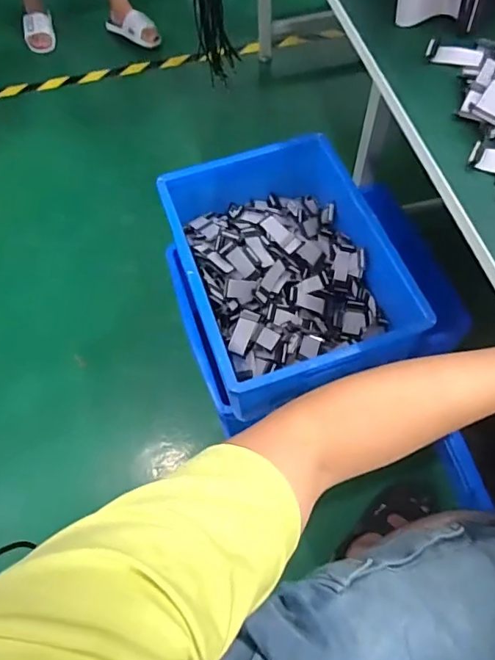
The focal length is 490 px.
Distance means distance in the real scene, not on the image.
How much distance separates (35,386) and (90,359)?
0.178 metres

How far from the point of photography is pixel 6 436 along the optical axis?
1.421 meters

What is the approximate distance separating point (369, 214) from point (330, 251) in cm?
13.2

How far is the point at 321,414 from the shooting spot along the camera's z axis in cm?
39.3

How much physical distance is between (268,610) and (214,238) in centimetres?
65.7

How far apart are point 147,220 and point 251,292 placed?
0.701 m

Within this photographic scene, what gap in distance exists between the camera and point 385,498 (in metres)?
1.063

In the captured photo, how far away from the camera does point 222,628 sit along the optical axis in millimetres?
255

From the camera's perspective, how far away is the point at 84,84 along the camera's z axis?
6.118 feet

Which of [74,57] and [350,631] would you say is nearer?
[350,631]

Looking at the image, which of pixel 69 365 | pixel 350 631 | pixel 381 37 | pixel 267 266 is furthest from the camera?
pixel 69 365

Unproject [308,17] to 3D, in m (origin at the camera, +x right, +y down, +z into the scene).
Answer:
(0.213, -1.082, 1.690)

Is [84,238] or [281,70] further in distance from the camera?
[281,70]

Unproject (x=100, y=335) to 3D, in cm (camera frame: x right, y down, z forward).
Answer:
(-44.3, 1.7, 148.5)

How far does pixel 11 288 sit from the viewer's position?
1473 mm

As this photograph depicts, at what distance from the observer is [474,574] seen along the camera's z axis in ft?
1.743

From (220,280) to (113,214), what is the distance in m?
0.708

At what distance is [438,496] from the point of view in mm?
1059

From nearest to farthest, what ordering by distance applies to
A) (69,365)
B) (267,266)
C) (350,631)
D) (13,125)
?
(350,631) → (267,266) → (69,365) → (13,125)

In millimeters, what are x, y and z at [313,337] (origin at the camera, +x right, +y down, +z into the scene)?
(120, 13, 902)

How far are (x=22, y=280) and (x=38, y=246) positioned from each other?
0.385 ft

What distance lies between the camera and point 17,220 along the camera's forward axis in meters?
1.566

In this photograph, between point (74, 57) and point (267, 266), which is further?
point (74, 57)
